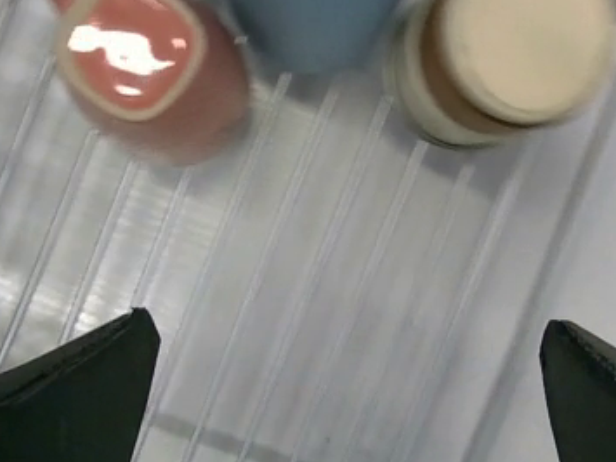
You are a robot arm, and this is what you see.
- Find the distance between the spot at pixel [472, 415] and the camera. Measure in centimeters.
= 37.8
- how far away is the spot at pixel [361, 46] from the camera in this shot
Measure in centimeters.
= 27.7
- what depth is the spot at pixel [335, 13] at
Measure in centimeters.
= 23.5
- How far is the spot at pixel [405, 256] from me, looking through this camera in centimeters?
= 36.9
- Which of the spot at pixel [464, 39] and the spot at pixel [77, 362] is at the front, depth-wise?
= spot at pixel [77, 362]
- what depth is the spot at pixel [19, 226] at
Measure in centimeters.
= 35.2
